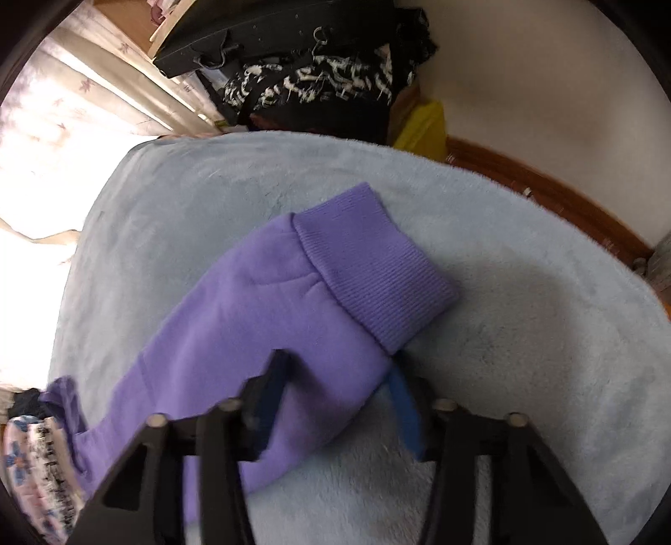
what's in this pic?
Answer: A gripper's two black fingers are at a purple garment with a ribbed end, which lies on a soft grey-blue surface.
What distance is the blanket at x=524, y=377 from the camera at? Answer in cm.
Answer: Around 8.2 cm
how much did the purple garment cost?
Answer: Can't tell from a photo.
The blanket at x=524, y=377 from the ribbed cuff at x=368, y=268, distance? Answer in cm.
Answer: Around 8.6 cm
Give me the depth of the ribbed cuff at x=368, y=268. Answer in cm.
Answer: Around 11.5 cm
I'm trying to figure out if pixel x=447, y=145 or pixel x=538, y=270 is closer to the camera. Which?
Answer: Pixel x=538, y=270
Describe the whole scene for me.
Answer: A purple piece of clothing is stretched across a plush grey-blue surface, with black gripper fingers reaching in from the bottom. Patterned fabric is bunched at the lower left, and bright light comes through a pale curtain above it. Along the top there are dark items, something yellow and a plain wall with brown trim at its base.
